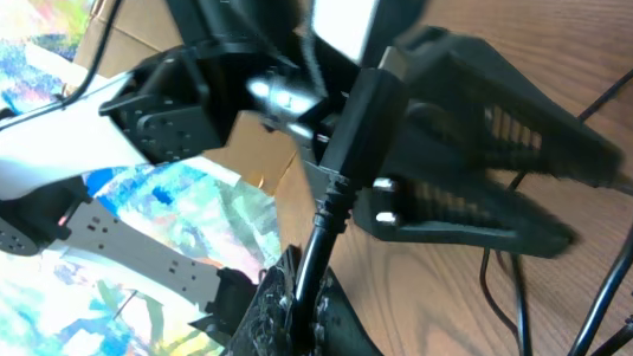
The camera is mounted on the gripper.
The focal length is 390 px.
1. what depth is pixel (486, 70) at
168 mm
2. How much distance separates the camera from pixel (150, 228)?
1082 mm
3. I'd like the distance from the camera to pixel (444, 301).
377 mm
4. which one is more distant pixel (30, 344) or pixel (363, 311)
pixel (30, 344)
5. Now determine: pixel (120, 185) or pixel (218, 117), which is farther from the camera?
pixel (120, 185)
